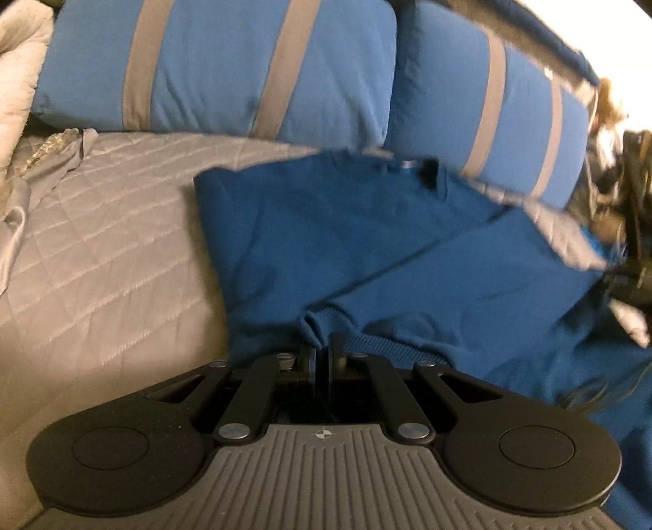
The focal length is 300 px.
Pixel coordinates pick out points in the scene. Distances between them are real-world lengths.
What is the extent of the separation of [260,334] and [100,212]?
0.214 m

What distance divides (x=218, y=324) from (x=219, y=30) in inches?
14.52

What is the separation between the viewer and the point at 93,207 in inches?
9.13

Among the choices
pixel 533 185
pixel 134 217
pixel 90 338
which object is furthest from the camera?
pixel 533 185

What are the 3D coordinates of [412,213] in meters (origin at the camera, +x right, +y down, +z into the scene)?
(0.101, -0.064, 0.325)

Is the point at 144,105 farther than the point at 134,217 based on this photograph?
Yes

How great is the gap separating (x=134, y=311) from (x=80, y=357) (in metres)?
0.051

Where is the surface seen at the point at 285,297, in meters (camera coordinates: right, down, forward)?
(-0.023, 0.017, 0.188)

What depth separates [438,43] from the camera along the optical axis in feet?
1.216

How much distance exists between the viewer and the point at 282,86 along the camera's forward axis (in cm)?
35.5

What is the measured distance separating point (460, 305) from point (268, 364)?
7.16 inches

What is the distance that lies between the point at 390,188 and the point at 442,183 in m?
0.111

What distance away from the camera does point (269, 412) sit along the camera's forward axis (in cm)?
6.8

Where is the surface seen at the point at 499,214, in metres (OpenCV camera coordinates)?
(0.291, -0.092, 0.426)

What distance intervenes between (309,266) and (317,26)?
0.357 m

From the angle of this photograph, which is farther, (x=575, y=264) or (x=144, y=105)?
(x=575, y=264)

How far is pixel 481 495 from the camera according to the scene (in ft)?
0.120

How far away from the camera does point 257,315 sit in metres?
0.169

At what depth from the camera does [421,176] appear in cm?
42.3

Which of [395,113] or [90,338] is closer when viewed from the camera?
[90,338]

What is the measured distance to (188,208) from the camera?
0.266 meters

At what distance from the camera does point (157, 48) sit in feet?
0.871

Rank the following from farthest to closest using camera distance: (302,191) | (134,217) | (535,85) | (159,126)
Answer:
1. (535,85)
2. (159,126)
3. (302,191)
4. (134,217)
